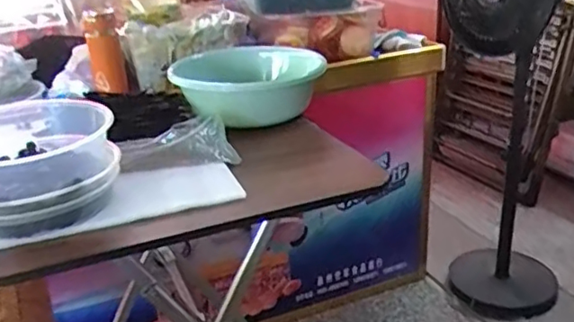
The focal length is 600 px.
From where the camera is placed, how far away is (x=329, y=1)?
1.45 metres

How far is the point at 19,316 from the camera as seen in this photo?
3.578 feet

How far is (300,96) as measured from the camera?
109.8 cm

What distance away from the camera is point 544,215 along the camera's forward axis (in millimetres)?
2121

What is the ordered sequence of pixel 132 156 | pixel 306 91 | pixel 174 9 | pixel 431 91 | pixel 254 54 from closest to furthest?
pixel 132 156
pixel 306 91
pixel 254 54
pixel 174 9
pixel 431 91

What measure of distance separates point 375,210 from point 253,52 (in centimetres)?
61.3

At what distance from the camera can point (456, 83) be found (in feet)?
8.09

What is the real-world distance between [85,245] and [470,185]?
184.2 cm

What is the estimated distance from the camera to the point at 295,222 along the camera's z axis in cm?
152.2

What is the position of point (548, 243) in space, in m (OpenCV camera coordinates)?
(0.831, 0.262, 1.911)

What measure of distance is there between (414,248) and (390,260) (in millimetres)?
78

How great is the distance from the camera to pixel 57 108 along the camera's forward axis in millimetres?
883

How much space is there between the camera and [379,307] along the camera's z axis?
5.592 feet

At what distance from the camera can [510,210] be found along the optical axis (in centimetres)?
163.0

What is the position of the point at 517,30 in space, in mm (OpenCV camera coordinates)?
(521, -296, 1356)

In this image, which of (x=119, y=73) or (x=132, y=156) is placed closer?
(x=132, y=156)

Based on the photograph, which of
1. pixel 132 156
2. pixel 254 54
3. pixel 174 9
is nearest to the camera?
pixel 132 156

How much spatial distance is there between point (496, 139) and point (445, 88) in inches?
11.85

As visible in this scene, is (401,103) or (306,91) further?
(401,103)

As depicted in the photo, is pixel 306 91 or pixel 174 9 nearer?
pixel 306 91

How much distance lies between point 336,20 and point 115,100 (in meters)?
0.66

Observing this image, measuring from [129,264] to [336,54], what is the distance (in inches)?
28.24

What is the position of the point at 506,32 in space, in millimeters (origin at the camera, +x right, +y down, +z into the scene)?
(504, -294, 1376)
